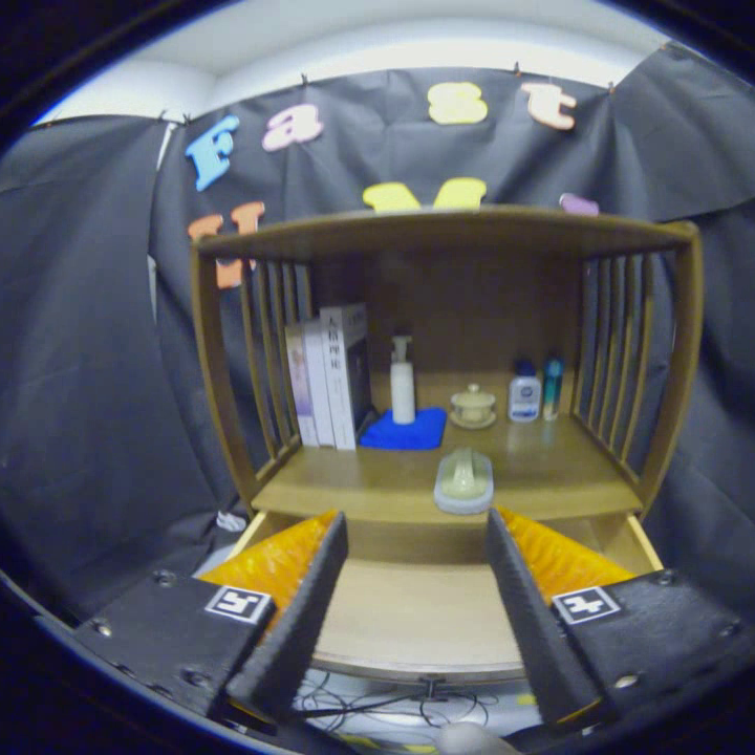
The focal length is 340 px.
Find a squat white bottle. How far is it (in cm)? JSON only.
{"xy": [523, 389], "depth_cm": 62.5}
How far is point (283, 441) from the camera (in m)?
0.534
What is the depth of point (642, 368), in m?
0.385
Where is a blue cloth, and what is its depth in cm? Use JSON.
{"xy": [388, 436], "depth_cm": 58.1}
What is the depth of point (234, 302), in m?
0.916
